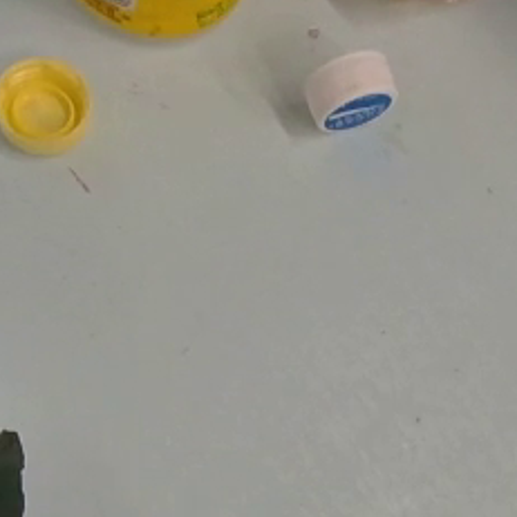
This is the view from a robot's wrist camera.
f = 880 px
Prompt: The white cap located at [354, 90] is the destination. Which way should the yellow cap located at [41, 95] be pushed: left or right?
Response: right

Prompt: Is the white cap located at [354, 90] broader than 2 inches? Reply YES or NO.
Response: NO

